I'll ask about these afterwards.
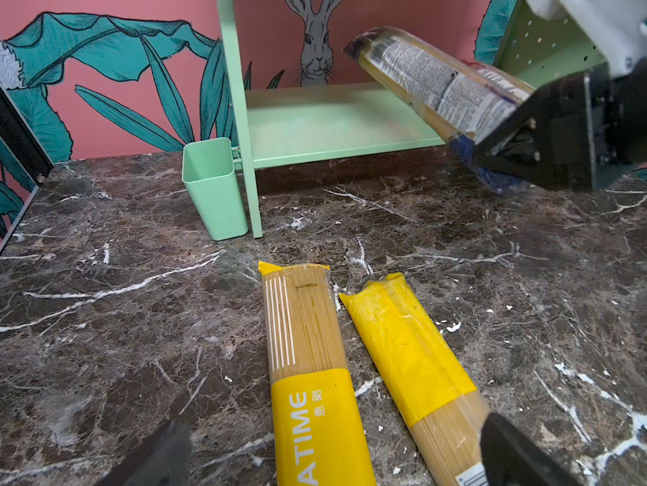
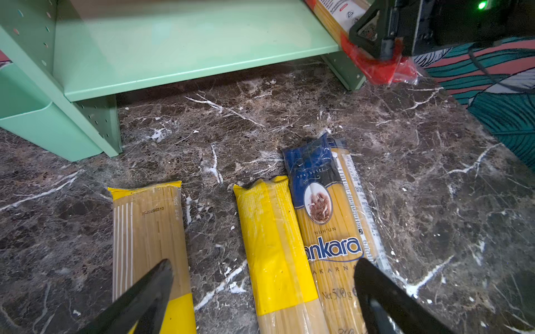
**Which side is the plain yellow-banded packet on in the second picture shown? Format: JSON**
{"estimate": "left"}

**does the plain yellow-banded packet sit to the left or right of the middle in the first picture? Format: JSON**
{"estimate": "right"}

